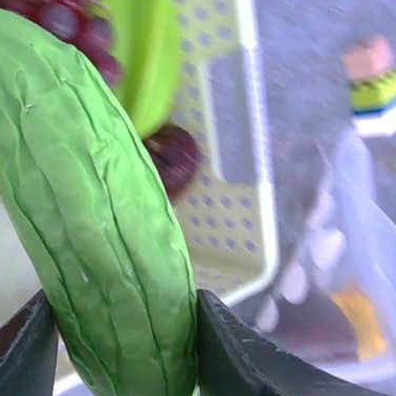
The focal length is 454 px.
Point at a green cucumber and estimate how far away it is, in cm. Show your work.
Pixel: (87, 199)
Edge pixels: (19, 237), (159, 175)
Size in the image = √((159 - 19)² + (237 - 175)²) = 153 px
Actual size ≈ 4.0 cm
Depth = focal length × actual size / size in the image = 454 × 4.0 / 153 = 11.9 cm
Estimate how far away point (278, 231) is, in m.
0.421
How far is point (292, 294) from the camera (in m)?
0.445
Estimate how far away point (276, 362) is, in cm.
8.6
